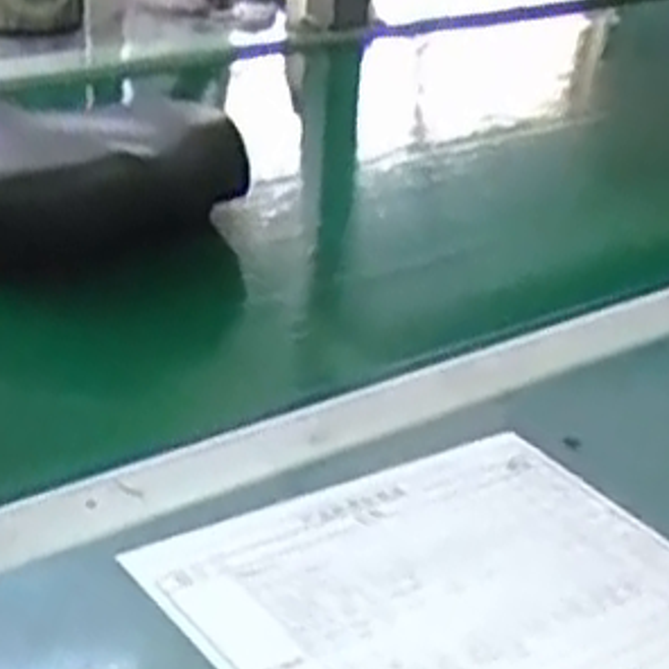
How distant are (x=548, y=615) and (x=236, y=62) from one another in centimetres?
86.0

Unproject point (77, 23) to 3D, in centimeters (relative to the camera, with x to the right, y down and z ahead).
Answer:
(-22.4, -26.9, 129.2)

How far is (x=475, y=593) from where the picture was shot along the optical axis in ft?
1.841

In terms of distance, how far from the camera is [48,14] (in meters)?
1.276

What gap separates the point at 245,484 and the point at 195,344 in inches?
10.47

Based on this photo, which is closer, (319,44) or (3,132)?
(3,132)

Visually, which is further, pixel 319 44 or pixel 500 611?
pixel 319 44

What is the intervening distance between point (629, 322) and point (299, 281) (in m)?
0.594

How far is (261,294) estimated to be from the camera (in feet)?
4.521

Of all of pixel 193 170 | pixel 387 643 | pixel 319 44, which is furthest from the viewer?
pixel 319 44

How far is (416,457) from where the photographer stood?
65.2 cm

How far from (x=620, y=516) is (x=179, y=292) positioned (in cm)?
35.2

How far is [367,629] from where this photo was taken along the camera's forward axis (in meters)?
0.538

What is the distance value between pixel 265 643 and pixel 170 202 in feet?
1.165

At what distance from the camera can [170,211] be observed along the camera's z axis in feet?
2.704

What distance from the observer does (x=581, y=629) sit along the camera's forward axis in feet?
1.792

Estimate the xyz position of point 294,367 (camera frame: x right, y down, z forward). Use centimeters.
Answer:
(-3.9, 3.3, 142.1)

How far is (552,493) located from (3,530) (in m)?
0.241

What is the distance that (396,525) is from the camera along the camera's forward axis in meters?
0.596

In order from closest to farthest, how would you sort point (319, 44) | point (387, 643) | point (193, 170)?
point (387, 643)
point (193, 170)
point (319, 44)

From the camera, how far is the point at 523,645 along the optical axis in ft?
1.757

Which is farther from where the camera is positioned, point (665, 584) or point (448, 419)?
point (448, 419)

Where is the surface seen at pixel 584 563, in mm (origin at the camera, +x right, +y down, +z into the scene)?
(105, 96, 586)
